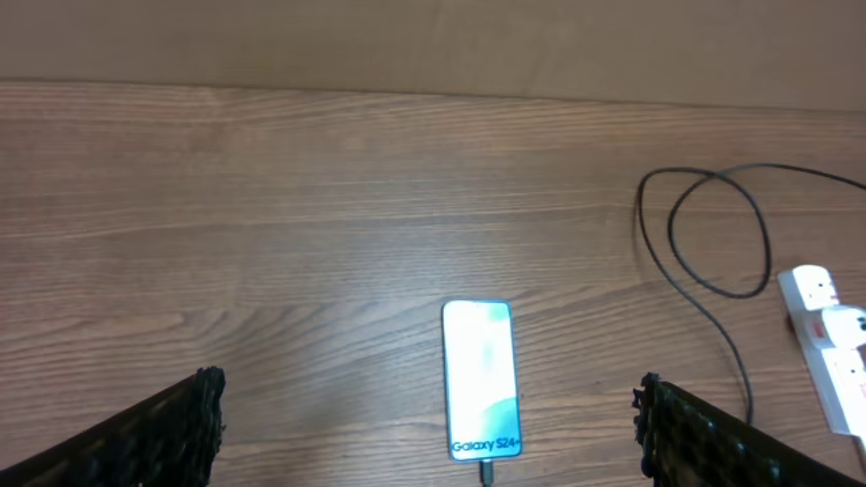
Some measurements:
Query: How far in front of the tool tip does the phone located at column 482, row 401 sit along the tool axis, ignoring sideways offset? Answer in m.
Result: Around 0.26 m.
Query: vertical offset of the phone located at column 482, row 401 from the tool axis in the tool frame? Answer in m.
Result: 0.27 m down.
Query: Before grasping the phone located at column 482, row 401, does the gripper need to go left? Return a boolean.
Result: False
